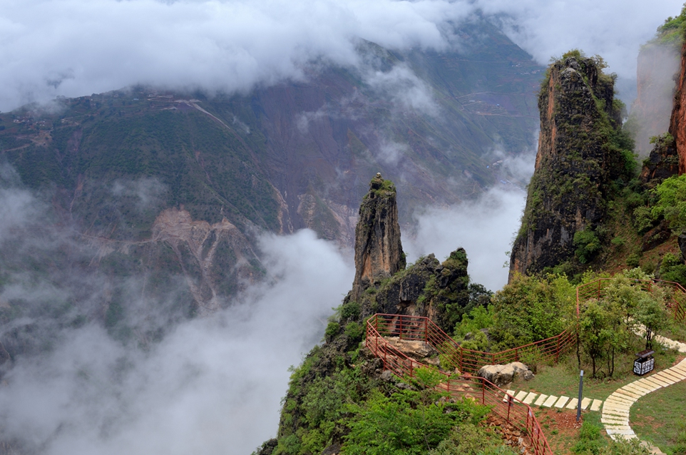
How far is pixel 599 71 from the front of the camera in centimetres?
5201

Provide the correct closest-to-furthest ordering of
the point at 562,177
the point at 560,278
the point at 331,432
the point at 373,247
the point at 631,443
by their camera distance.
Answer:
the point at 631,443 → the point at 331,432 → the point at 560,278 → the point at 562,177 → the point at 373,247

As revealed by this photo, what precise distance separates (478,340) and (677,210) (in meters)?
19.8

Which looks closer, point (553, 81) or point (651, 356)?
point (651, 356)

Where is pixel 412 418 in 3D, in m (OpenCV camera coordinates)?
(2.28, 6.27, 17.63)

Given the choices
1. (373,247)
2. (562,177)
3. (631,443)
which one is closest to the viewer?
(631,443)

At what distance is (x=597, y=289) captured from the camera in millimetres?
29999

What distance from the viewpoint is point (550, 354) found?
79.1 feet

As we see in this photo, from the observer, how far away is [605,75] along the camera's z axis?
5242cm

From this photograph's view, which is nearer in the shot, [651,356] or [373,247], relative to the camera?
[651,356]

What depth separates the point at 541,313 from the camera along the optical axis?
86.3 ft

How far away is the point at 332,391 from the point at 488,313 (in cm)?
1339

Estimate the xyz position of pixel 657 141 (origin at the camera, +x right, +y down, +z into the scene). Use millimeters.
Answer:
(25860, -7065, 44358)

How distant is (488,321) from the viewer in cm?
3435

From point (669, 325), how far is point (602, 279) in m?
7.06

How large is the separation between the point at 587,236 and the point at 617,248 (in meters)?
2.71

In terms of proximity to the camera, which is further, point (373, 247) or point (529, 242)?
point (373, 247)

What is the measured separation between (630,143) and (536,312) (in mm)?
30300

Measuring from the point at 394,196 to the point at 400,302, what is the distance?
725 inches

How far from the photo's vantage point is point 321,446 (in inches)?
1218

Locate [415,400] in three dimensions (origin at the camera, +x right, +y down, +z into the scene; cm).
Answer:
(258, 615, 1915)

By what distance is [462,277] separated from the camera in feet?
152

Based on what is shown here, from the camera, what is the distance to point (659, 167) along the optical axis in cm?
4407
